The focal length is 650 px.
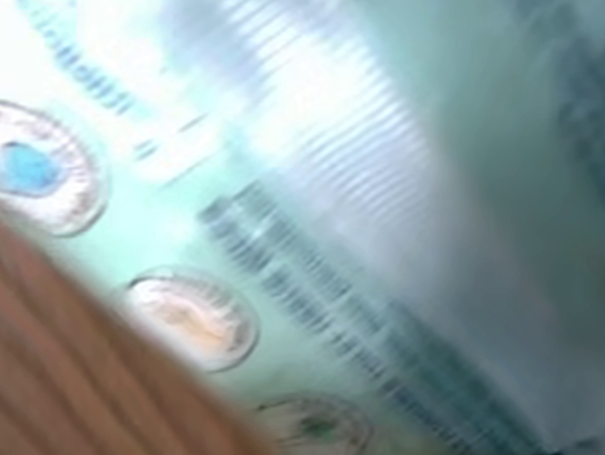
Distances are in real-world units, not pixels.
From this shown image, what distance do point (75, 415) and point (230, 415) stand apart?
0.021 meters

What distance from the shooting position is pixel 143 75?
2.84 inches

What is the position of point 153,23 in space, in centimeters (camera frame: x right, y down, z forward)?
(-1.4, -2.0, 7.0)

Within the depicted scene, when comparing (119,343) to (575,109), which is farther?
(119,343)

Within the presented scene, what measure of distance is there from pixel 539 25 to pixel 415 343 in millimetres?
42

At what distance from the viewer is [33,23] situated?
0.071 m

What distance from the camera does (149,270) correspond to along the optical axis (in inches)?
3.29

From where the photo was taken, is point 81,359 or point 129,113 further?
point 81,359

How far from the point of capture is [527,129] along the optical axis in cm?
7.3

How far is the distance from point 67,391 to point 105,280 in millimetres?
21

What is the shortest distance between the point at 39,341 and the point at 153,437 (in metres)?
0.022

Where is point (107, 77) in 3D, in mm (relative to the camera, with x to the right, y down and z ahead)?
(-19, -15, 73)

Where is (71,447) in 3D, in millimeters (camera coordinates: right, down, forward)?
(-34, 33, 102)

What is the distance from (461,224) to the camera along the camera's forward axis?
0.256 feet

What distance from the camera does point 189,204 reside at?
0.078 meters

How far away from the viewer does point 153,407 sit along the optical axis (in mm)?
99

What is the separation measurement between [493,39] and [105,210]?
48 millimetres

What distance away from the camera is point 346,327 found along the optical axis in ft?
0.276

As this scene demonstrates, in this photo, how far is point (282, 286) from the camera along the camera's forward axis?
0.082 meters

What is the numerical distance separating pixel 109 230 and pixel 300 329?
0.026 metres
